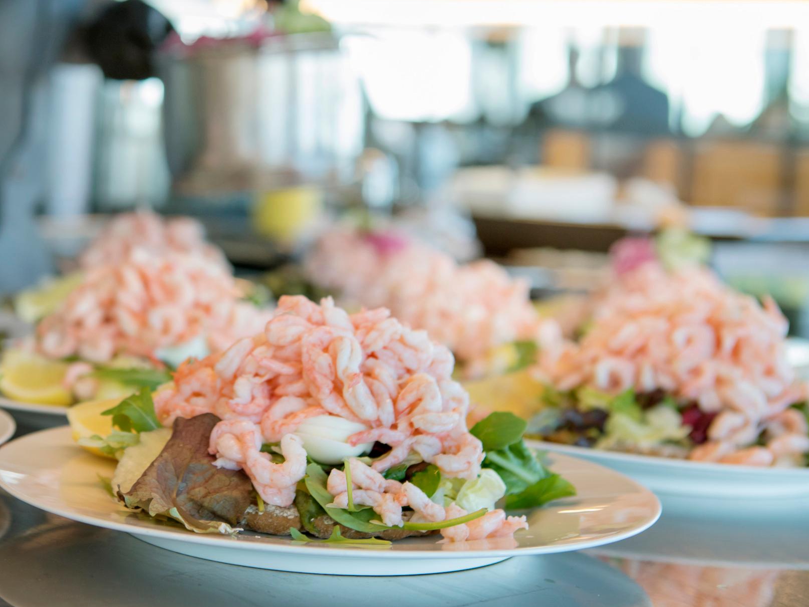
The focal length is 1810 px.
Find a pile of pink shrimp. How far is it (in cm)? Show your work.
Position in the image: (341, 388)
Edge pixels: (181, 366), (525, 522)
Span in pixels = √((525 - 181)² + (522 - 366)²) = 378 px
Actual span ≈ 16.4 cm
Distance from the camera = focal length · actual span / span in pixels = 1810 · 16.4 / 378 = 78.5 cm
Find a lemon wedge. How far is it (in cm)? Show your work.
Position in the image: (507, 394)
Edge pixels: (465, 389), (542, 397)
Span in pixels = √((542 - 465)² + (397 - 389)²) = 77 px
Actual span ≈ 4.6 cm
Distance from the camera = focal length · actual span / span in pixels = 1810 · 4.6 / 77 = 108.1 cm
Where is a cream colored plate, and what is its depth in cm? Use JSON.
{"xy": [547, 532], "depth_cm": 78.6}
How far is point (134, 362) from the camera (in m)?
0.996
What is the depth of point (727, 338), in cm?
96.4
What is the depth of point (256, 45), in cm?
122.7
